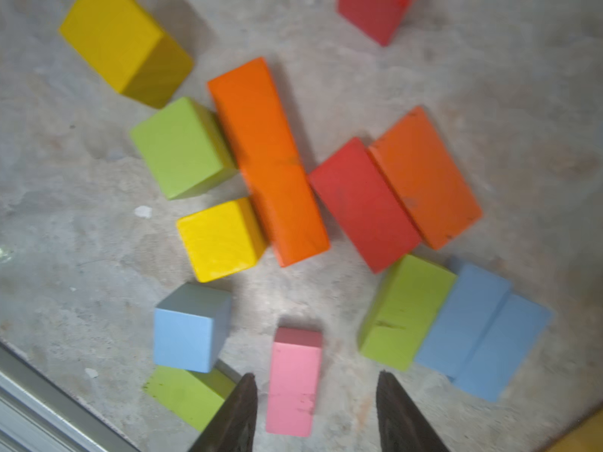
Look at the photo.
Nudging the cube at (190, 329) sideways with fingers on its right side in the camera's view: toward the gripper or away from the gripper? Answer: away from the gripper
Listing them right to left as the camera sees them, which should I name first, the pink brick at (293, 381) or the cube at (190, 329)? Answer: the pink brick
